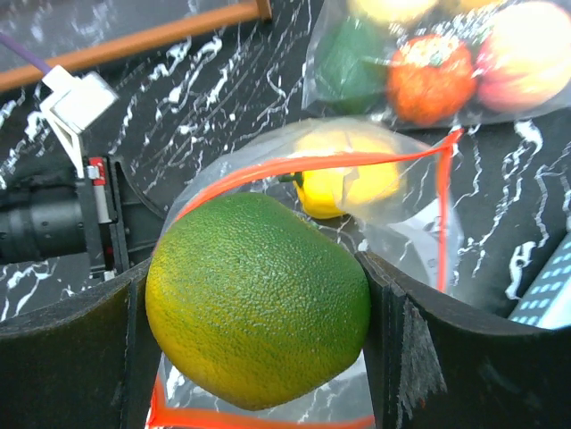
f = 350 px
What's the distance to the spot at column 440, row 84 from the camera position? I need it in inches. Somewhere near 11.6 inches.
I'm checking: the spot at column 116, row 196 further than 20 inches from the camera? nope
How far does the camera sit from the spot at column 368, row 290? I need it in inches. Estimated at 4.6 inches.
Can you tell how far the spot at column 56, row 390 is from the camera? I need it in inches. Somewhere near 2.5 inches.
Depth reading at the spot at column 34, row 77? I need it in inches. Maybe 16.7 inches.
